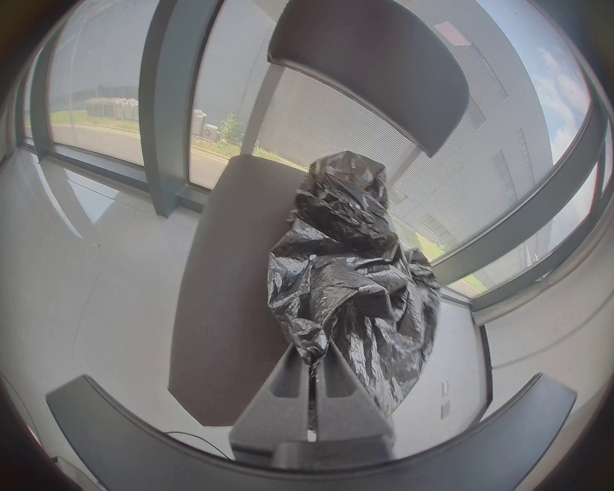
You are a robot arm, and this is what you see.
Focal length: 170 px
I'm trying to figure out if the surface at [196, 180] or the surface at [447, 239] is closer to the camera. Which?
The surface at [196, 180].

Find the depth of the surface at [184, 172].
Approx. 51.4 centimeters.

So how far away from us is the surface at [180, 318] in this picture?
Approx. 11.5 centimeters.

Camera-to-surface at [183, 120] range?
Approx. 35.4 centimeters.

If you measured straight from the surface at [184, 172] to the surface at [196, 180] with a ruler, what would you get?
Approx. 8.7 centimeters.

